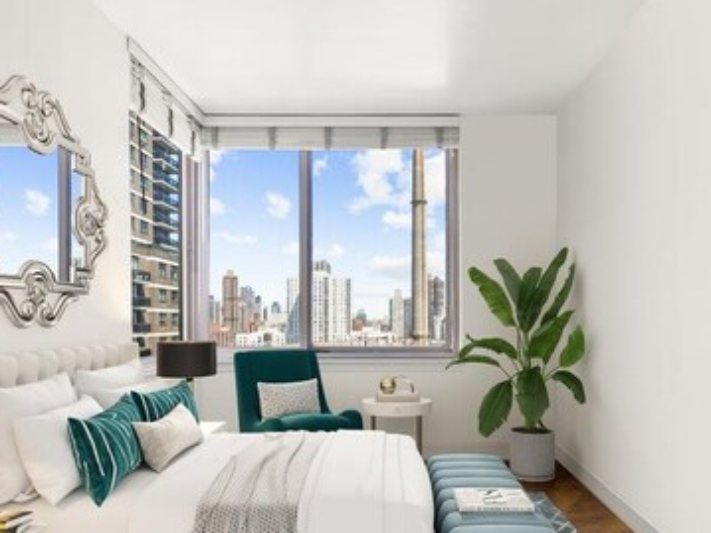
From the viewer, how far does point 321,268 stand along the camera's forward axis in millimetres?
6458

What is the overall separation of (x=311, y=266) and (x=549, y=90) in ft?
8.00

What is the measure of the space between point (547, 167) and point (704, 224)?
301cm

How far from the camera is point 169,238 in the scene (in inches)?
217

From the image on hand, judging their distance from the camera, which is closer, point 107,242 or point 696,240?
point 696,240

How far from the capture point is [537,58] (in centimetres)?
488

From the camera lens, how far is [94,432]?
112 inches

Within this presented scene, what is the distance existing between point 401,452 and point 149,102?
2.90m

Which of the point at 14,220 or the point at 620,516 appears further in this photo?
the point at 620,516

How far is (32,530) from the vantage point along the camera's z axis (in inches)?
95.0

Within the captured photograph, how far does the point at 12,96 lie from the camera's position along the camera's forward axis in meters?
3.23

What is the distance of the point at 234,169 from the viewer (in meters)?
6.48

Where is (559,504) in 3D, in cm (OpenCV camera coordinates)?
(133, 154, 464)

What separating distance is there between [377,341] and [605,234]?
7.81 feet

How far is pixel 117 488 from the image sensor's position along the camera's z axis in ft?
9.40

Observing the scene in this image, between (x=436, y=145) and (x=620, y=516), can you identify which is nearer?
(x=620, y=516)

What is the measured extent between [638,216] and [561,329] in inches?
57.0

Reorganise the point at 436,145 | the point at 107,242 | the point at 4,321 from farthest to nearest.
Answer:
1. the point at 436,145
2. the point at 107,242
3. the point at 4,321

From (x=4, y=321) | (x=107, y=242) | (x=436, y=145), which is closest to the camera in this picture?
(x=4, y=321)

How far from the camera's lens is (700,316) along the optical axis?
3.23m

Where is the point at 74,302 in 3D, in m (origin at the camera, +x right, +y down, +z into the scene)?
(-1.41, 0.18, 3.74)

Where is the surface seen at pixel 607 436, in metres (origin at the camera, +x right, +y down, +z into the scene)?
(1.64, 1.11, 4.65)

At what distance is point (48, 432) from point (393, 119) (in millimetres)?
4231
